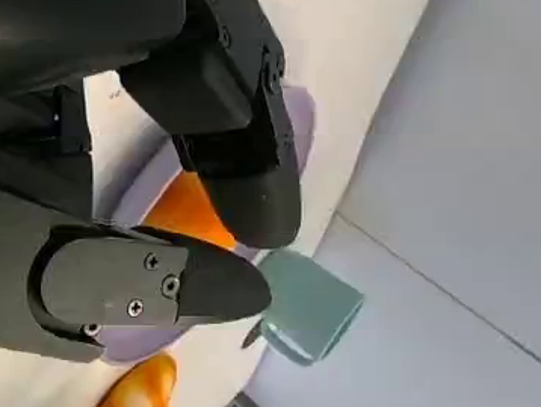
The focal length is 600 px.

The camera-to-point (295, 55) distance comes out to 39.5 centimetres.
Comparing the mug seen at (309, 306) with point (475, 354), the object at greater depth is point (475, 354).
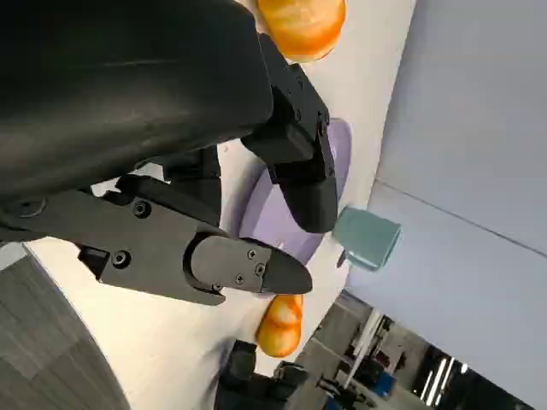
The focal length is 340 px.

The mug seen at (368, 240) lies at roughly 54.9 centimetres from the camera.
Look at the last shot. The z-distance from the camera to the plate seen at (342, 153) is 39.2 centimetres.
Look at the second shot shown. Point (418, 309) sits 79.7 centimetres from the camera.
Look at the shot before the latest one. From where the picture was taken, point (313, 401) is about 87.2 centimetres away.
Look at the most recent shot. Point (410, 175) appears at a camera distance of 63.1 centimetres.
